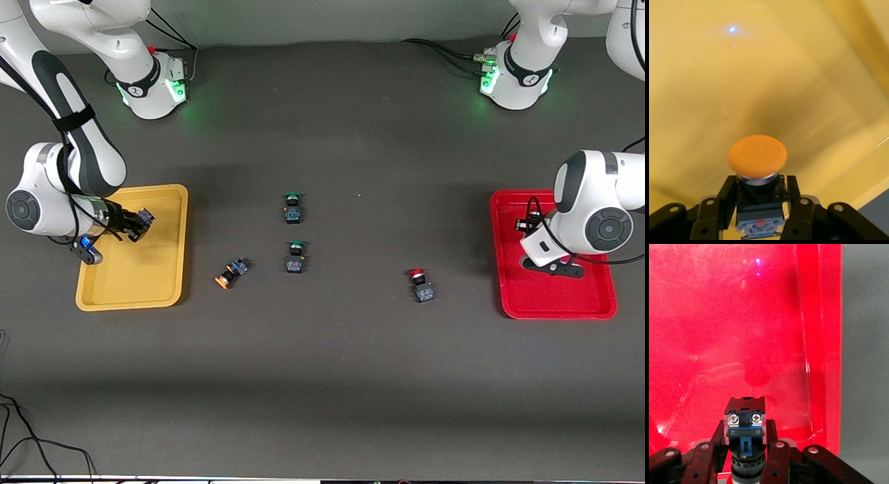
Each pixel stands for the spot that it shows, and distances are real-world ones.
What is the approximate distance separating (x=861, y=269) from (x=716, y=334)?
130 mm

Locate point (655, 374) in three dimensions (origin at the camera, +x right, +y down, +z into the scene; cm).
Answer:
(-11.9, 1.1, 19.6)

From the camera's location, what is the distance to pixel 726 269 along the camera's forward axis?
15.0 cm

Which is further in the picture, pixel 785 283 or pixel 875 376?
pixel 875 376

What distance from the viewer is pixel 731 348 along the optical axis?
18.3 centimetres

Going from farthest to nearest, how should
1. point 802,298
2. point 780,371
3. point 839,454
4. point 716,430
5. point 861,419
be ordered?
1. point 839,454
2. point 861,419
3. point 780,371
4. point 802,298
5. point 716,430

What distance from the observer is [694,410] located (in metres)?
0.221

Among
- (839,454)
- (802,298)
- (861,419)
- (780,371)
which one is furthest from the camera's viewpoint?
(839,454)

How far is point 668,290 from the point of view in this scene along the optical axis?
0.513ft

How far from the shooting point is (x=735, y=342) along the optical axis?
17.9cm

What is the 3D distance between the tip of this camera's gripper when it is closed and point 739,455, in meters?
0.038

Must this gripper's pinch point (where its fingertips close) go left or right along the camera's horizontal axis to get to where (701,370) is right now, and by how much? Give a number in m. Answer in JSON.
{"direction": "left", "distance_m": 0.051}

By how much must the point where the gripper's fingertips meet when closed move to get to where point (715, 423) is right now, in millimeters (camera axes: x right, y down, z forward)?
(-47, 8, 68)

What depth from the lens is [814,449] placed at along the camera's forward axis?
110 mm

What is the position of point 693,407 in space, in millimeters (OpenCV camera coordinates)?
(-87, 50, 218)

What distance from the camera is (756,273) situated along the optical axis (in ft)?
0.497

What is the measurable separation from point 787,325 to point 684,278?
9.3 cm

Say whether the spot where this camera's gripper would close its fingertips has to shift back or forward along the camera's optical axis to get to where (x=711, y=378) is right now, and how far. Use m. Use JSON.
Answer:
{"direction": "forward", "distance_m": 0.036}

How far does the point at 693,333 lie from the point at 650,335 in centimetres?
4.1

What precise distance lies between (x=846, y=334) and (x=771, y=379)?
0.082 meters

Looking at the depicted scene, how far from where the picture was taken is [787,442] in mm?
133

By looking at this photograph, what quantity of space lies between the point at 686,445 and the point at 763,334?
188mm

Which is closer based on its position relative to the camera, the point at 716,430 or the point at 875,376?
the point at 716,430

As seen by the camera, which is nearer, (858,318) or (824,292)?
(824,292)

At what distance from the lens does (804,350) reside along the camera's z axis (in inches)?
7.28

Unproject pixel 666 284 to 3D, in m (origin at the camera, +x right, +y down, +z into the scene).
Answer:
(-0.084, -0.065, 0.154)

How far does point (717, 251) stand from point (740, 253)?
0.017 metres
